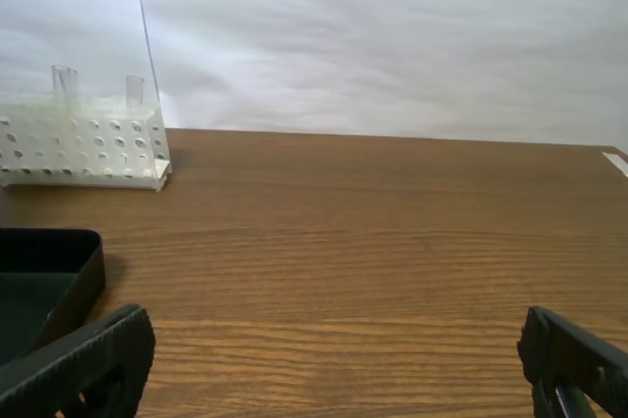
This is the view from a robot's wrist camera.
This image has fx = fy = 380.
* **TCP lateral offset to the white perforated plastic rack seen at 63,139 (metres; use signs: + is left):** 0.314
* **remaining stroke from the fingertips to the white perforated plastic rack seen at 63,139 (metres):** 0.295
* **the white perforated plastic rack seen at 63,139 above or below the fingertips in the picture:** above
